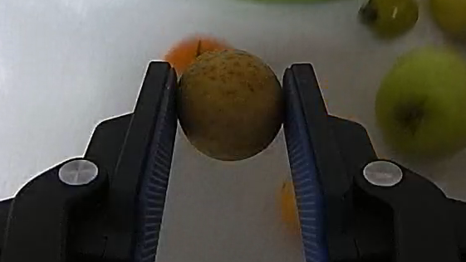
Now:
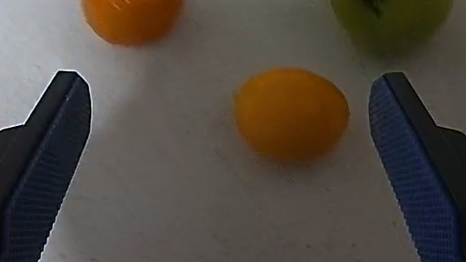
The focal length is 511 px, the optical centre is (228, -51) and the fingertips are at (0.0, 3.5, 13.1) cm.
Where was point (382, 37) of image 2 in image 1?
[414, 152]
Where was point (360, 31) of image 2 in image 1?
[396, 145]
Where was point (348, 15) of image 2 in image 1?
[388, 129]
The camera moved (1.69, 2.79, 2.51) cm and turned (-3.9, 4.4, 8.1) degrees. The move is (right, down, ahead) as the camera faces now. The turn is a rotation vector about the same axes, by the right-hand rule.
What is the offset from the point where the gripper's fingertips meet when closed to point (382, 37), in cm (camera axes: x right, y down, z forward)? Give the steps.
Same point in image 1: (414, 152)
Lens distortion: too large to triangulate
Estimated depth ≈ 18.0 cm
Right of the camera ≈ 5.6 cm
Down from the camera ≈ 3.3 cm
Offset = (right, down, depth) - fingertips = (5.6, 3.3, 18.0) - (0.0, 3.5, 13.1) = (5.6, -0.2, 4.9) cm
Between the fingers? no
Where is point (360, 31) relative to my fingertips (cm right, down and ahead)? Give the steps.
Same point in image 1: (396, 145)
Lens distortion: too large to triangulate
Estimated depth ≈ 18.4 cm
Right of the camera ≈ 4.9 cm
Down from the camera ≈ 3.0 cm
Offset = (right, down, depth) - fingertips = (4.9, 3.0, 18.4) - (0.0, 3.5, 13.1) = (4.9, -0.5, 5.3) cm
Between the fingers? no
